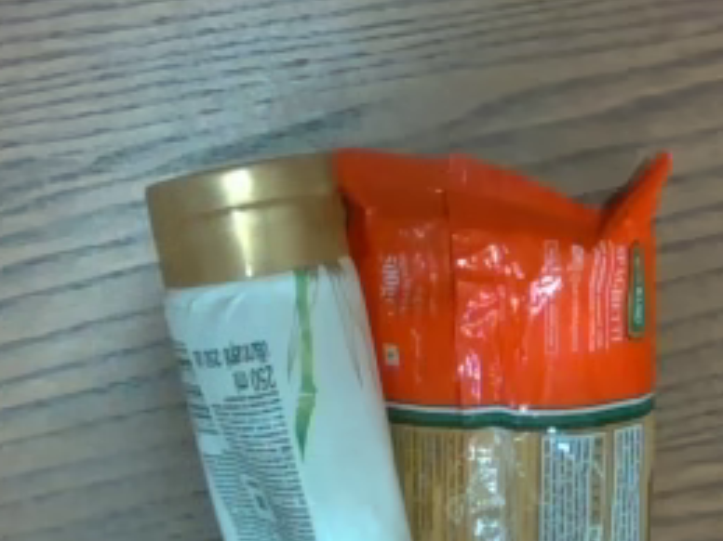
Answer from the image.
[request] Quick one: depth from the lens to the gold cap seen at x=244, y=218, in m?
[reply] 0.206 m.
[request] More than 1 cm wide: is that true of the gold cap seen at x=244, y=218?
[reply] Yes.
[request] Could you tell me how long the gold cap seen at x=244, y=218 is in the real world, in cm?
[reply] 4.5 cm.
